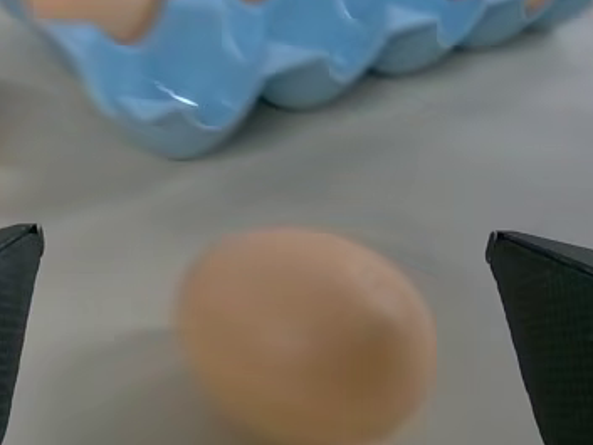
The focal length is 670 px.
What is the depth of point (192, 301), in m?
0.133
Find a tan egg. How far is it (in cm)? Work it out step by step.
Position in the image: (306, 333)
Edges: (180, 340), (434, 340)
Apparent span = 434 − 180 = 254 px
True span ≈ 4.8 cm
Distance = focal length × true span ÷ apparent span = 670 × 4.8 ÷ 254 = 12.7 cm
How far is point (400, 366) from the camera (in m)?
0.118
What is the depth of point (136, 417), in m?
0.120
